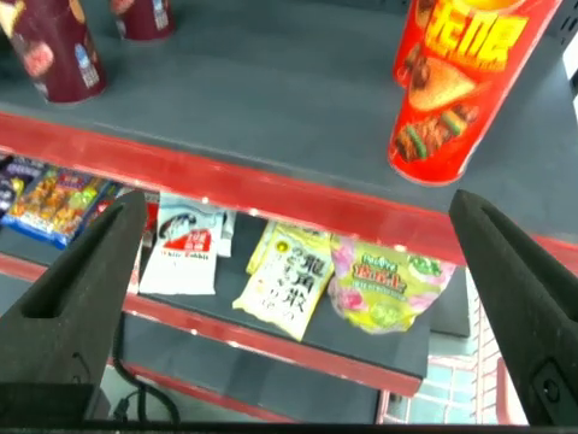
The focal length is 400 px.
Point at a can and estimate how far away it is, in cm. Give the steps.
Position in the image: (41, 23)
Endpoints: (20, 58), (86, 25)
Span in the image = √((86 - 20)² + (58 - 25)²) = 74 px
Physical span ≈ 6.3 cm
Depth = focal length × physical span / span in the image = 400 × 6.3 / 74 = 34.1 cm
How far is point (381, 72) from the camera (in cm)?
40.9
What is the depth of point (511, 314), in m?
0.093
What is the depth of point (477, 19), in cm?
20.8
